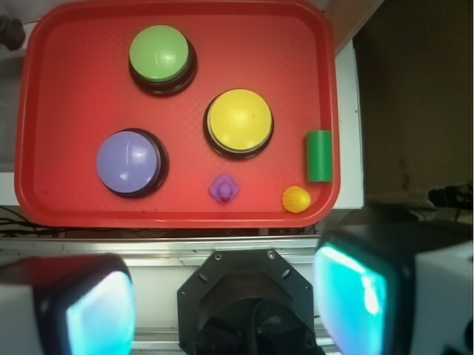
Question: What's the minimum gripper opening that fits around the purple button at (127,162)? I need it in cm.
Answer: 7.2 cm

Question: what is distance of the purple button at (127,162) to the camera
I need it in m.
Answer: 0.273 m

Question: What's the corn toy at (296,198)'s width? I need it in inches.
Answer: 1.4 in

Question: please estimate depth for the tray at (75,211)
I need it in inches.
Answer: 11.8 in

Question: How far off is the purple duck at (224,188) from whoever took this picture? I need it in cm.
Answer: 28.5 cm

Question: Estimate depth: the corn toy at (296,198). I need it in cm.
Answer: 29.7 cm

